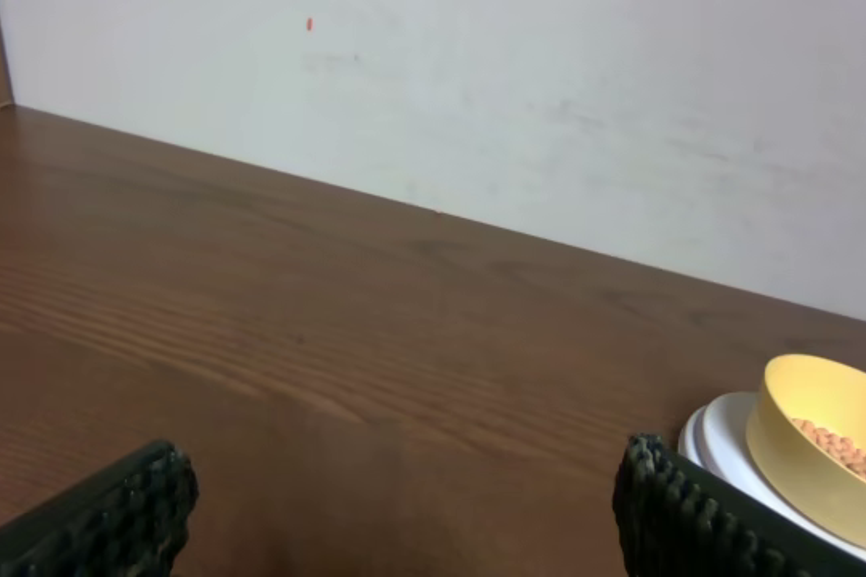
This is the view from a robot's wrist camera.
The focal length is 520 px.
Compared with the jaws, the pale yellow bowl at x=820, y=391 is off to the right.
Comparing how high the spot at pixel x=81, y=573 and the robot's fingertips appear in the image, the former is lower.
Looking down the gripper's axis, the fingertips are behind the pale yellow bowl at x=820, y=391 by 0.201 m.
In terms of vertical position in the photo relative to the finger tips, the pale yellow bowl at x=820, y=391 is further up.
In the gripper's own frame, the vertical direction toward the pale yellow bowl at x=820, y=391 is down.
